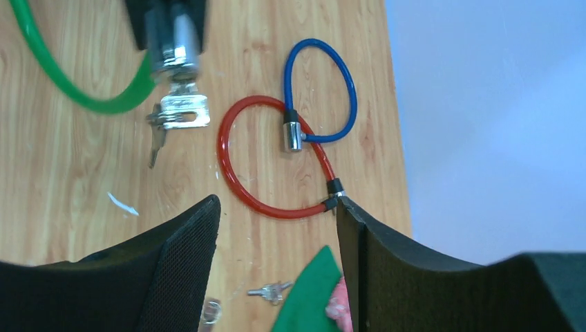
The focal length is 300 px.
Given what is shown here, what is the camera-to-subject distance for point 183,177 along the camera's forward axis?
32.6 centimetres

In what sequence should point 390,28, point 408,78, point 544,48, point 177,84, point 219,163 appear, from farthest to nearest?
point 390,28
point 408,78
point 544,48
point 219,163
point 177,84

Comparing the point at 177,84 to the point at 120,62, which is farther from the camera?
the point at 120,62

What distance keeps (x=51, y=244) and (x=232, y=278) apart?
17.9cm

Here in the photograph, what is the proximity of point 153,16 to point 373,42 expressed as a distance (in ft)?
2.160

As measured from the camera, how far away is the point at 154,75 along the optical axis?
0.127m

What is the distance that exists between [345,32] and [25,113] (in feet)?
1.801

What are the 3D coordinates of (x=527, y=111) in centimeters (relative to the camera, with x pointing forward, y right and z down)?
(54.8, 44.3, -9.8)

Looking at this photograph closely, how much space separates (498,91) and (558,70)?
9.1 cm

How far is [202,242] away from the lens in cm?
11.6

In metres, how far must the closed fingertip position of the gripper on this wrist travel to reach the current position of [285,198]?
0.277

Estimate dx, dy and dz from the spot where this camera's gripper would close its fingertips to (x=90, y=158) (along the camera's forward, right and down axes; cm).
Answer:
(12.0, -17.6, -2.5)

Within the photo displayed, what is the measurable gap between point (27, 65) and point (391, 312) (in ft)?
1.071

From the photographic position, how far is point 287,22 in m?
0.493

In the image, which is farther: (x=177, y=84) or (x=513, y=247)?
(x=513, y=247)

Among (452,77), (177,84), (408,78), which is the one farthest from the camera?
(408,78)

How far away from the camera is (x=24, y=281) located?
0.042m

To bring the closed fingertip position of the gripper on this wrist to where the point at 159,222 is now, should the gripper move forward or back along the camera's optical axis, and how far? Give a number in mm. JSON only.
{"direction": "forward", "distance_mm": 152}

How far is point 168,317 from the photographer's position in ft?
0.278

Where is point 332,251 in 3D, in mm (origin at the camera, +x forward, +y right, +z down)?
(473, 68, 139)

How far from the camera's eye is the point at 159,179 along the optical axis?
309 mm

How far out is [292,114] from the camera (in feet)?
1.390

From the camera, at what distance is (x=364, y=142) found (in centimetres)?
59.4

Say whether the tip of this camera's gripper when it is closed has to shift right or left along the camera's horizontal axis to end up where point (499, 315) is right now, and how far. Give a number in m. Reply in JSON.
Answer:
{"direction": "right", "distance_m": 0.033}

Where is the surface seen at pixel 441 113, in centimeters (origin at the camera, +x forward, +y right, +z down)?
(65.8, 33.6, -11.4)

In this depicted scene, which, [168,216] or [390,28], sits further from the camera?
[390,28]

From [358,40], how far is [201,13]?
0.575 metres
